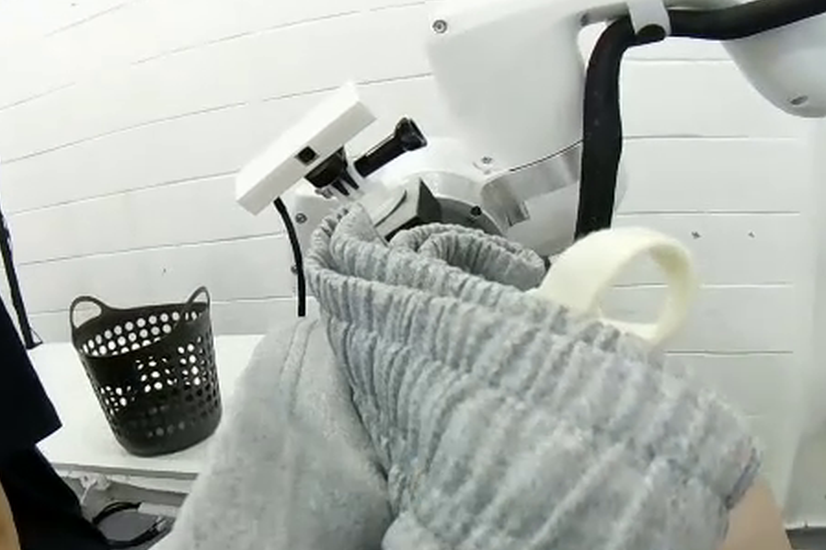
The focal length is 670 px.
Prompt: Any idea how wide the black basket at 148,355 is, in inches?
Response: About 7.8 in.

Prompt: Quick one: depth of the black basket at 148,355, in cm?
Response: Estimated at 94.4 cm.

